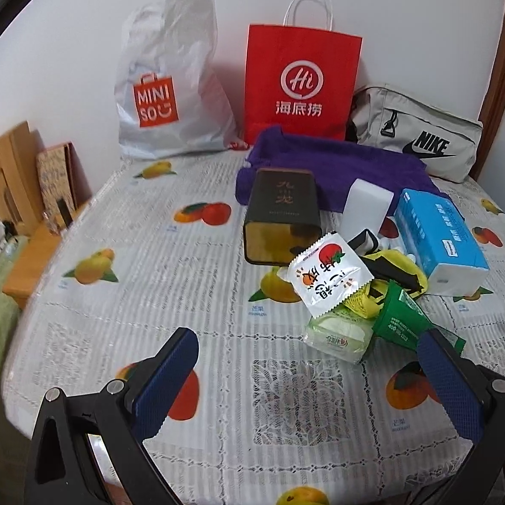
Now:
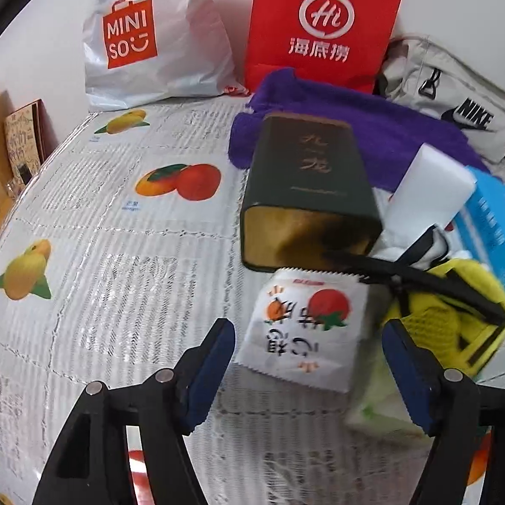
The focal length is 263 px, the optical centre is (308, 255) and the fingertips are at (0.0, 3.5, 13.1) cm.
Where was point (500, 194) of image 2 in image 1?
[432, 205]
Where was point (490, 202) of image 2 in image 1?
[418, 212]
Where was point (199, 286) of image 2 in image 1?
[220, 272]
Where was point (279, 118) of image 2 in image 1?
[266, 171]
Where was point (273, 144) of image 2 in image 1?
[261, 189]
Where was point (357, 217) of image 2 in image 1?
[308, 225]
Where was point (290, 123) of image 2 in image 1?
[273, 174]
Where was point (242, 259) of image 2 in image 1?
[245, 257]
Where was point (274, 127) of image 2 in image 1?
[262, 178]
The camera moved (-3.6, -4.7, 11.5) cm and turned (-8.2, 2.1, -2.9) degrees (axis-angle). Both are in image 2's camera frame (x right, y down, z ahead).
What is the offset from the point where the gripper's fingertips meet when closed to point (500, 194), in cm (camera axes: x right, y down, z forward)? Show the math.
In image 1: (432, 205)
Lens distortion: too large to triangulate
Depth ≈ 21.6 cm
Right of the camera ≈ 20.1 cm
Down from the camera ≈ -6.4 cm
From the fingertips = (right, down, depth) - fingertips = (20.1, -6.4, 21.6) - (0.0, 3.5, 13.1) = (20.1, -9.9, 8.5) cm
Between the fingers? no
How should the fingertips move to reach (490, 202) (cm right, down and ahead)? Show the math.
In image 1: (418, 212)
Lens distortion: too large to triangulate
Depth ≈ 20.5 cm
Right of the camera ≈ 17.5 cm
Down from the camera ≈ -5.0 cm
From the fingertips = (right, down, depth) - fingertips = (17.5, -5.0, 20.5) - (0.0, 3.5, 13.1) = (17.5, -8.5, 7.4) cm
Between the fingers? no
